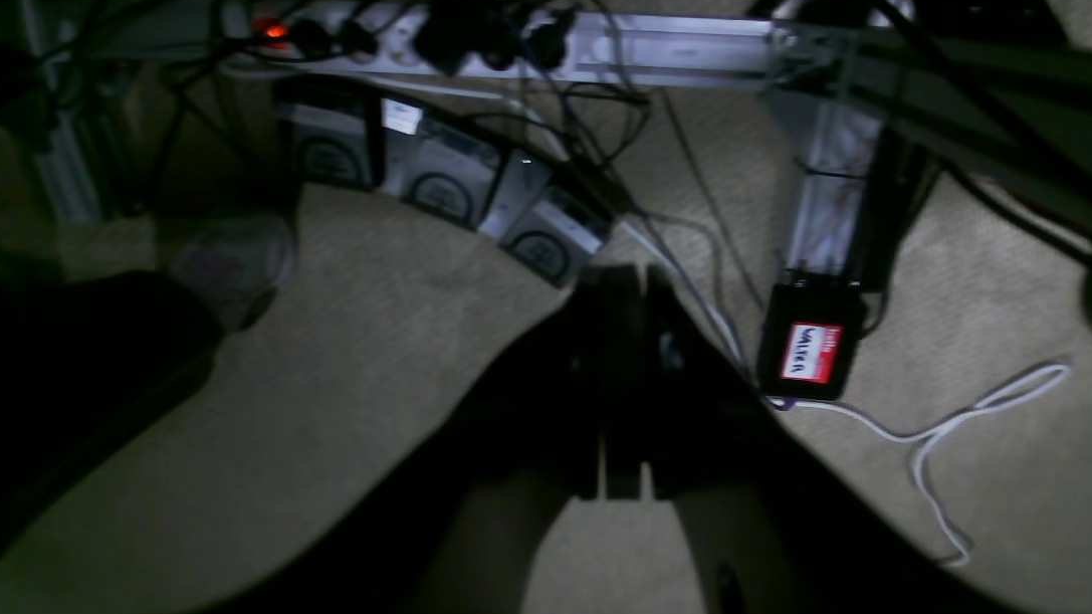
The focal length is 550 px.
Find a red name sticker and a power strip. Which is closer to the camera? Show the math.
Red name sticker: at (811, 346), depth ≈ 59.8 cm
Power strip: at (404, 38), depth ≈ 45.8 cm
Depths: 45.8 < 59.8
Closer: power strip
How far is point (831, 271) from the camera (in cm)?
57.8
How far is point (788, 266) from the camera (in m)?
0.59
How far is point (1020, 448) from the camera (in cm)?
74.3
